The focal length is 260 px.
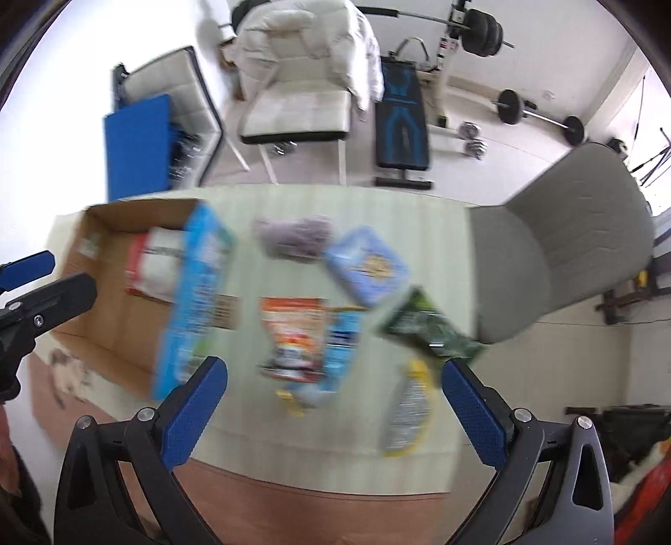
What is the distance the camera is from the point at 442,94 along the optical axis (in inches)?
48.69

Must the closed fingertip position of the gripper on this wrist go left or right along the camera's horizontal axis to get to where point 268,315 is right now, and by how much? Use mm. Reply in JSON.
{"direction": "left", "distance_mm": 78}

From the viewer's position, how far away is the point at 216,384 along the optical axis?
0.099 meters

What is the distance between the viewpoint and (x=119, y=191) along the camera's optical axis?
2.208ft

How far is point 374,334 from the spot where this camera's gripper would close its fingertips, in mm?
175

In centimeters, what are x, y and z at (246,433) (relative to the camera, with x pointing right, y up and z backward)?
(-10.7, -19.1, -27.4)

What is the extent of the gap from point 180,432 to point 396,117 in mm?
1400

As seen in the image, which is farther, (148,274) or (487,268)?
(487,268)

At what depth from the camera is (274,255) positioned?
32.9 centimetres

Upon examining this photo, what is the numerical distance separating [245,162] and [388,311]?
4.060ft

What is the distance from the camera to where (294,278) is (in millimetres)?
319

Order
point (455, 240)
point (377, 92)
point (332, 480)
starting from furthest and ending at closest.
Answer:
point (377, 92) > point (455, 240) > point (332, 480)

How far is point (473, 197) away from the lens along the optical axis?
42.84 inches

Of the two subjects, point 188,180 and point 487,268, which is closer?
point 487,268

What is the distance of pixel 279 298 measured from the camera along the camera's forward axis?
0.310m

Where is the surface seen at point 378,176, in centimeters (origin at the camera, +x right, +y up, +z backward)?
(22.2, 50.2, -114.2)

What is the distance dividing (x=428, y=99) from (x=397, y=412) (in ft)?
5.901

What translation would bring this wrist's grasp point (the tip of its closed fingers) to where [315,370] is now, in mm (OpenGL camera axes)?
(-19, -64, -152)

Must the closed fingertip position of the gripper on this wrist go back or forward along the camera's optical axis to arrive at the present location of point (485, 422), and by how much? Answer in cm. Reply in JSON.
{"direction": "back", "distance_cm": 6.0}

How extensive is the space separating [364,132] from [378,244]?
1.202 metres

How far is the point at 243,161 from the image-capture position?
3.864 ft

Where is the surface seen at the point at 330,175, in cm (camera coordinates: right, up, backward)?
(-0.7, 51.3, -116.2)

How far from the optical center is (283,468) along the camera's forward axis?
26.0cm

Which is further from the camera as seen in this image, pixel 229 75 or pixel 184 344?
pixel 229 75

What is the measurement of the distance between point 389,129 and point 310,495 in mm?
1351

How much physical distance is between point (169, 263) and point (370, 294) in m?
0.254

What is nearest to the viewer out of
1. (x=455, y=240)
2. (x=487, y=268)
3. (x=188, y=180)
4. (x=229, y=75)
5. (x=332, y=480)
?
(x=332, y=480)
